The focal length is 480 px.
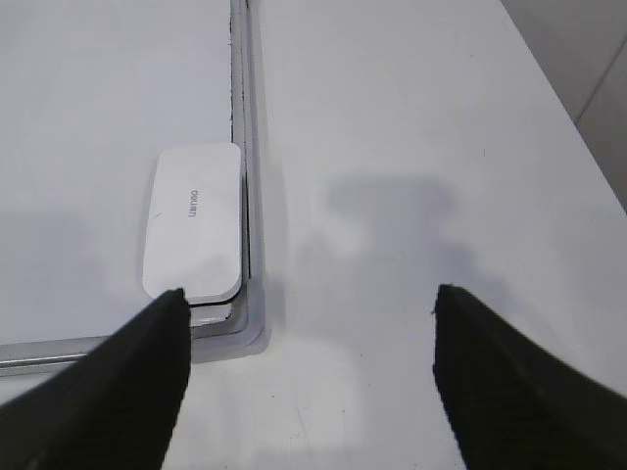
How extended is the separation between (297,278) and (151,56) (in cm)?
28.6

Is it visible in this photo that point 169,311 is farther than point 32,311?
No

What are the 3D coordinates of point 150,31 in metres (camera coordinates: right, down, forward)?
(-0.171, -0.191, 0.500)

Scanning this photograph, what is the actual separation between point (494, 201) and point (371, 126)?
0.124 metres

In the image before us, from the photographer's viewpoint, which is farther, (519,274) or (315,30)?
(315,30)

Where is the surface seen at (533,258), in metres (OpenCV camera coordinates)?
(0.159, 0.030, 0.355)

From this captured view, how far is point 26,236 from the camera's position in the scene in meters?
0.352

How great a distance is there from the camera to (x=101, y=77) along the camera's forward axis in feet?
1.498

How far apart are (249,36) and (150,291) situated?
31.6 cm

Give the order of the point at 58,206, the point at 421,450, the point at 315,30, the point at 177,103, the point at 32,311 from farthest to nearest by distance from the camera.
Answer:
the point at 315,30 → the point at 177,103 → the point at 58,206 → the point at 32,311 → the point at 421,450

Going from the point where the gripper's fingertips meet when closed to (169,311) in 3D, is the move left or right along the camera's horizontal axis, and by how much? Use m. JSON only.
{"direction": "left", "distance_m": 0.030}

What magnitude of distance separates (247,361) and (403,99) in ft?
0.921

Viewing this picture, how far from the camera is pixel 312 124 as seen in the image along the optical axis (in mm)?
430

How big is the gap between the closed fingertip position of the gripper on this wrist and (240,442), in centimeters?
19.3

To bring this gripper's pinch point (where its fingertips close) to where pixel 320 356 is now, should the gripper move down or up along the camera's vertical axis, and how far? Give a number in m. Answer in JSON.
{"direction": "down", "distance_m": 0.064}

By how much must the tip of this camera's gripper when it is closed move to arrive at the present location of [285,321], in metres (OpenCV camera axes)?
(-0.019, 0.044, 0.200)

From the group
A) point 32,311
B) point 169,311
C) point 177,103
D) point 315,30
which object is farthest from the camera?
point 315,30

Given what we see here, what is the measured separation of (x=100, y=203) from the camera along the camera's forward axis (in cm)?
37.1

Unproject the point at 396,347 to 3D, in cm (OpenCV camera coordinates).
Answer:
(5.2, 8.4, 31.3)

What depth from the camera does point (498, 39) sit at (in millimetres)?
510

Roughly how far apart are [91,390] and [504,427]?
6.8cm

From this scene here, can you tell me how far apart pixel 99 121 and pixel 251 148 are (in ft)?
0.454

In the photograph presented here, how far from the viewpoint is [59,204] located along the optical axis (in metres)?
0.370

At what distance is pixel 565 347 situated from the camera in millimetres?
315

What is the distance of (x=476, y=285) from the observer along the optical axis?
0.341 m

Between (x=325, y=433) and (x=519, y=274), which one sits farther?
(x=519, y=274)

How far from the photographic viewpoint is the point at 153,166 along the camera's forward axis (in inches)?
15.44
